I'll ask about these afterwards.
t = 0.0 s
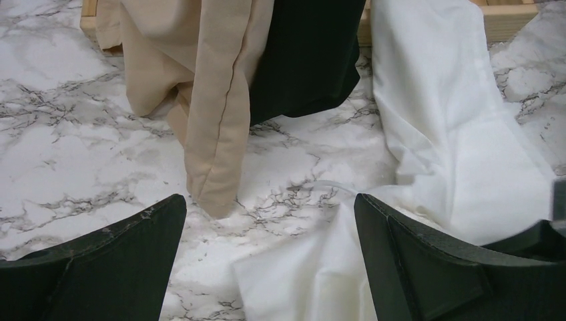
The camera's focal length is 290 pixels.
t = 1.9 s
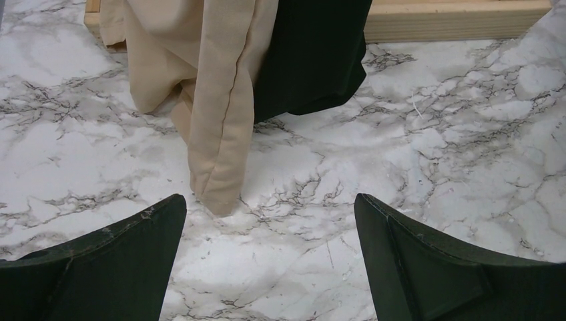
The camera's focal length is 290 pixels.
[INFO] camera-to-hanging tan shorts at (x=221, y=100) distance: 18.8cm
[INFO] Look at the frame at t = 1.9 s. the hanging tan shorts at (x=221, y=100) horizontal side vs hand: Left
